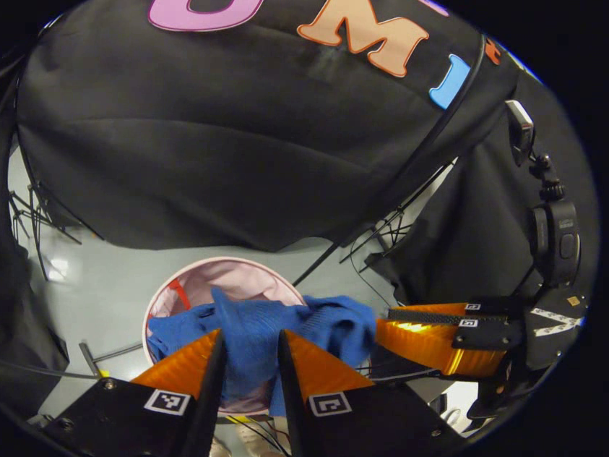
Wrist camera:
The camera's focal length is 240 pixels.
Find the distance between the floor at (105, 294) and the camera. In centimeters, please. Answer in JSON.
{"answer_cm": 68.4}
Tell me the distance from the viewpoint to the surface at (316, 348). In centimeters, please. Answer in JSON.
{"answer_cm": 12.4}
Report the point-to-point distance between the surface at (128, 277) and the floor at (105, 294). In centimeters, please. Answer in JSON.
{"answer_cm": 15.1}
